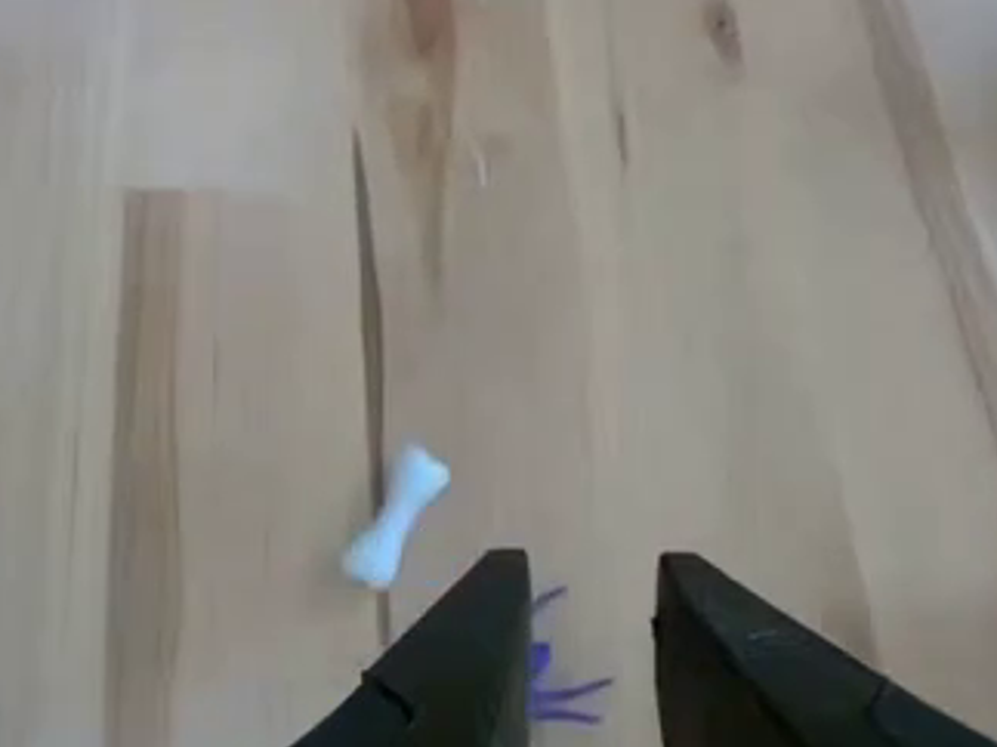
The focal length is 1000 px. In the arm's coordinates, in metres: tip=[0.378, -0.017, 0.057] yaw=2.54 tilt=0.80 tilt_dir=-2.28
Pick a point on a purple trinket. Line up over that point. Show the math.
Purple trinket: at (557, 696)
Where the gripper would land: (539, 708)
Gap right in the image ≈ 0.003 m
Gap up in the image ≈ 0.002 m
Image right, in the arm's axes = (cos(yaw), sin(yaw)) = (cos(2.54), sin(2.54)) = (-0.824, 0.566)
Image up, in the arm's axes = (-sin(yaw), cos(yaw)) = (-0.566, -0.824)
Move = gap right × image right + gap up × image up = 0.003 × (-0.824, 0.566) + 0.002 × (-0.566, -0.824) = (-0.004, 0.000) m
Goal = tip + move = (0.378, -0.017) + (-0.004, 0.000) = (0.374, -0.017) m
Length of the move = √((-0.004)² + 0.000²) = 0.004 m
Lined up before moving (within 0.02 m)? 0.004 < 0.02, so yes
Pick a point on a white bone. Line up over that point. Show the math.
White bone: at (396, 517)
Where the gripper would land: (539, 708)
Gap right in the image ≈ -0.024 m
Gap up in the image ≈ 0.031 m
Image right, in the arm's axes = (cos(yaw), sin(yaw)) = (cos(2.54), sin(2.54)) = (-0.824, 0.566)
Image up, in the arm's axes = (-sin(yaw), cos(yaw)) = (-0.566, -0.824)
Move = gap right × image right + gap up × image up = -0.024 × (-0.824, 0.566) + 0.031 × (-0.566, -0.824) = (0.002, -0.039) m
Goal = tip + move = (0.378, -0.017) + (0.002, -0.039) = (0.380, -0.056) m
Length of the move = √(0.002² + (-0.039)²) = 0.039 m
Lined up before moving (within 0.02 m)? 0.039 ≥ 0.02, so no
